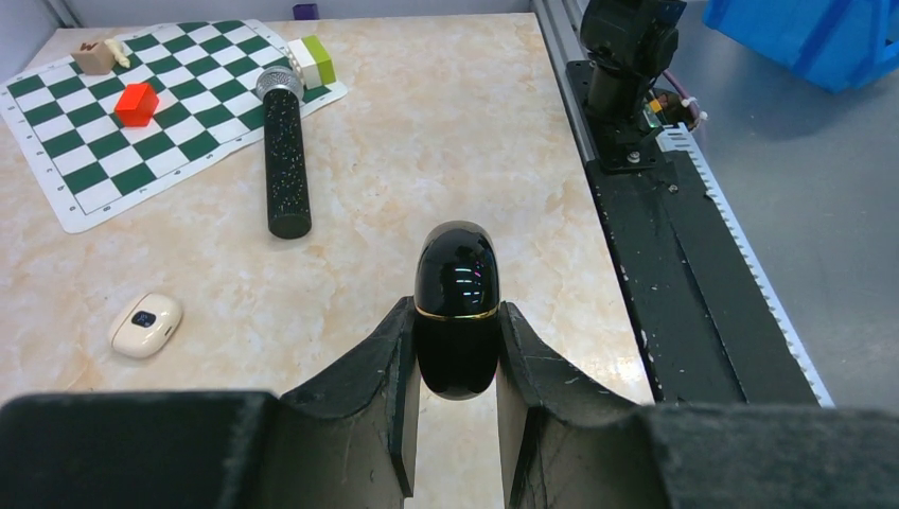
1. how long is the smooth black earbud
(in centimetres) Round it. Digits only.
5
2. how long is the red block
(in centimetres) Round it. Digits only.
6
3. Say how far the long black microphone at (279, 87) is from the smooth black earbud at (457, 276). (in centimetres) Round it. Digits only.
48
4. Say the depth of the white-and-green brick. (in centimetres) Round it. Digits only.
56
5. Could you check which is nearer to the camera, the red block or the smooth black earbud?
smooth black earbud
